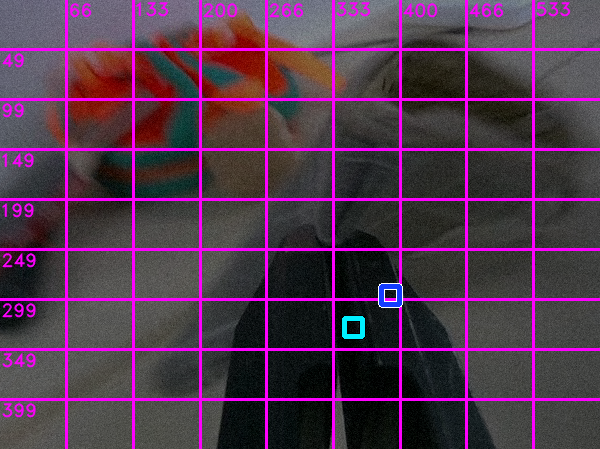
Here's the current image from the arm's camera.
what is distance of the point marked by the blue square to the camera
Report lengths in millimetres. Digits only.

69

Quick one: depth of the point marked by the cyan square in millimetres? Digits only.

67

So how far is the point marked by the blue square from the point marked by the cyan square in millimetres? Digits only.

8

